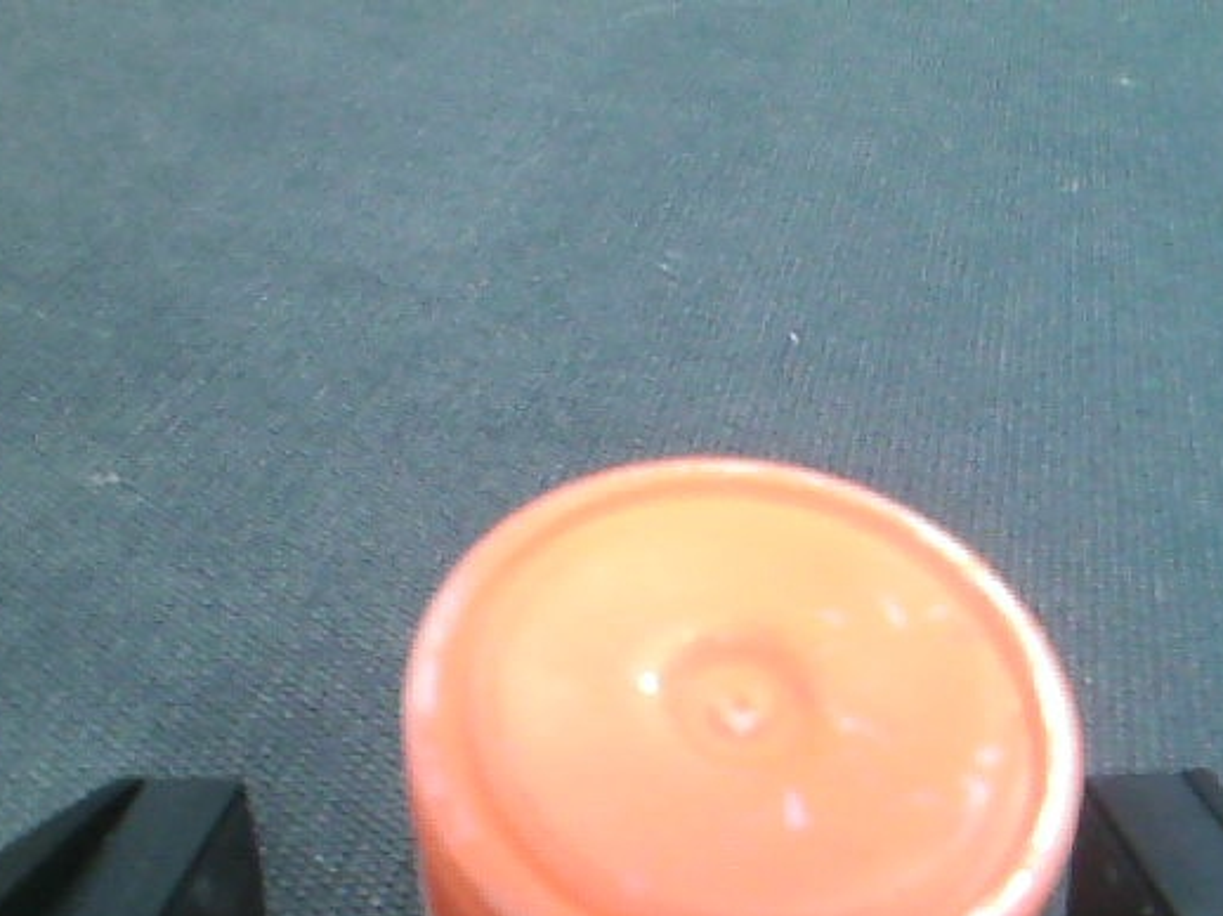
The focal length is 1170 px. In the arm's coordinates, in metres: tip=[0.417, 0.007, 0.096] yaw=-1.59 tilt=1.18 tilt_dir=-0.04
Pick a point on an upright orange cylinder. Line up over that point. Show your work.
Upright orange cylinder: at (742, 735)
Where the gripper would land: (665, 808)
Gap right in the image ~ 0.002 m
Gap up in the image ~ -0.020 m, ignoring height (the point only appears above the landing spot because of the viewpoint)
Image right, in the arm's axes = (cos(yaw), sin(yaw)) = (cos(-1.59), sin(-1.59)) = (-0.019, -1.000)
Image up, in the arm's axes = (-sin(yaw), cos(yaw)) = (1.000, -0.019)
Move = gap right * image right + gap up * image up = 0.002 * (-0.019, -1.000) + (-0.020) * (1.000, -0.019) = (-0.020, -0.002) m
Target = tip + move = (0.417, 0.007) + (-0.020, -0.002) = (0.397, 0.005) m
Distance to move = sqrt((-0.020)**2 + (-0.002)**2) = 0.02010 m
Lined up before the move (within 0.02 m)? 0.02010 >= 0.02, so no
